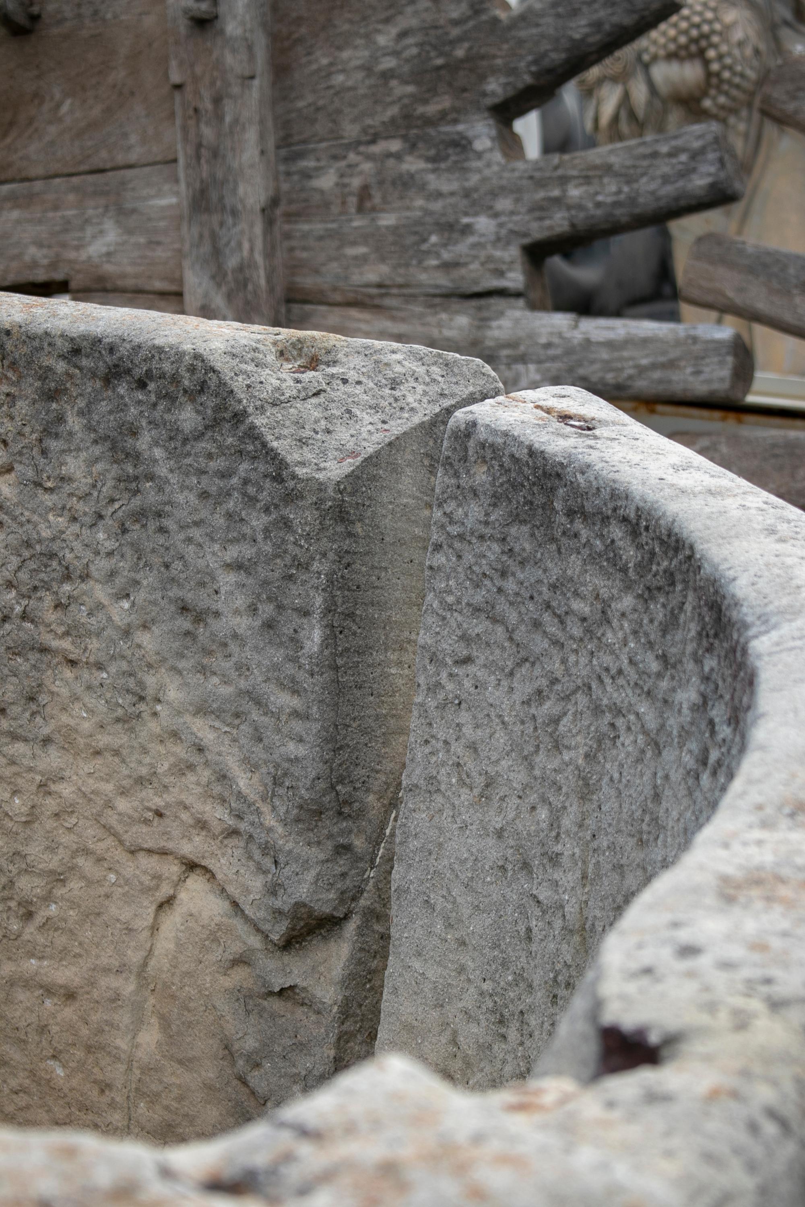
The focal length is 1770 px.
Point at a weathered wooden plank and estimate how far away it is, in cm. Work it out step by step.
Position in the image: (555, 347)
Edge pixels: (287, 310), (751, 375)
Size in the image = sqrt((751 - 287)^2 + (375 - 310)^2) = 469 px
Actual size ≈ 60.0 cm
Depth = focal length * actual size / size in the image = 1770 * 60.0 / 469 = 226.4 cm
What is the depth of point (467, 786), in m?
1.38
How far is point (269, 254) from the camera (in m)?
2.40
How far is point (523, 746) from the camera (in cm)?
133.1
